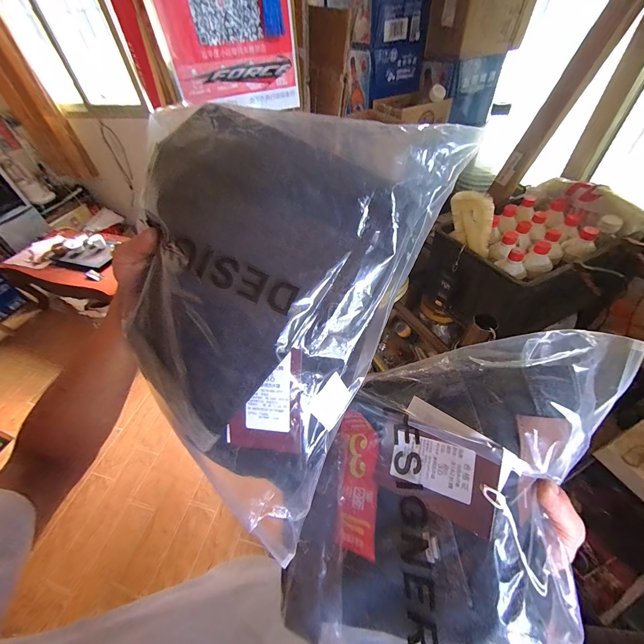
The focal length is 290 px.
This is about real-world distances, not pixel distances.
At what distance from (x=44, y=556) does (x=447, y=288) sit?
197.9cm

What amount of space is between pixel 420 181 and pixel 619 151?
1.00m

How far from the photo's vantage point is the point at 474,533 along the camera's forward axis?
0.22m

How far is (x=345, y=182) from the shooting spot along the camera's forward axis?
22.9cm

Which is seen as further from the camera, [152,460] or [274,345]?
[152,460]

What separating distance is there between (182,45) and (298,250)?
464 mm

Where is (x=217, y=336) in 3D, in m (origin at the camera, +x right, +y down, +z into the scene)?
(-0.089, 0.013, 0.248)

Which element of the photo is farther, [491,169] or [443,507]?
[491,169]

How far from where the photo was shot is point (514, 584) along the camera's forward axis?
0.671 feet

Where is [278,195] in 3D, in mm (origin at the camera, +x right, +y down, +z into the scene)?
(-35, -102, 237)

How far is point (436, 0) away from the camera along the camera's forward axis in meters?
0.72

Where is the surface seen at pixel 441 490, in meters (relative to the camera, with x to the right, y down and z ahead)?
(0.100, 0.141, 0.244)

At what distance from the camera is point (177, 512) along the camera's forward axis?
1.39 m

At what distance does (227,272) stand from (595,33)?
3.084 ft

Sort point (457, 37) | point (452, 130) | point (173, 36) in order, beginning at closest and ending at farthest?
point (452, 130) → point (173, 36) → point (457, 37)

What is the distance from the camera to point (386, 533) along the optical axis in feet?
0.86

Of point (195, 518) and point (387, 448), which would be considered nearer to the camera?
point (387, 448)

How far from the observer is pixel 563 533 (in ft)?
0.80

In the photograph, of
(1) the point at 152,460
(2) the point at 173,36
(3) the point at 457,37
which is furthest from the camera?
(1) the point at 152,460

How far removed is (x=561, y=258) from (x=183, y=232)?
0.77 m

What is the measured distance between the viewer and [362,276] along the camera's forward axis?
24.0cm

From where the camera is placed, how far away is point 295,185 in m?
0.23

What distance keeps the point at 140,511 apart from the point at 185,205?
173.6 centimetres
